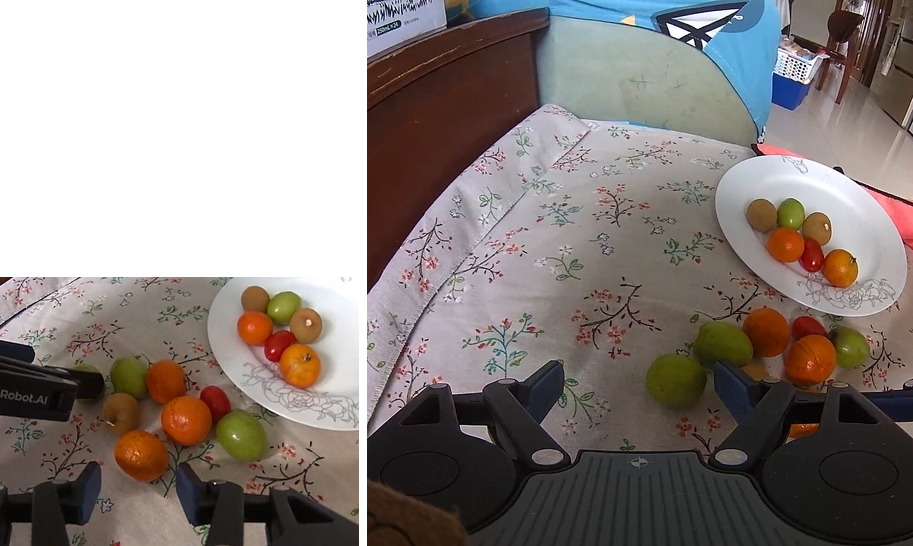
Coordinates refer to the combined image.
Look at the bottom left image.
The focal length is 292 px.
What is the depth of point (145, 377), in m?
0.21
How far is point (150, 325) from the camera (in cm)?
27.1
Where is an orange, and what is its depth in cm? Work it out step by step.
Pixel: (140, 455)
Opposite edges: (115, 444), (167, 467)
Apparent span = sqrt((167 - 115)^2 + (467 - 444)^2) = 57 px
Actual span ≈ 3.4 cm
Depth = focal length * actual span / apparent span = 292 * 3.4 / 57 = 17.4 cm
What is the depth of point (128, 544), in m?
0.17
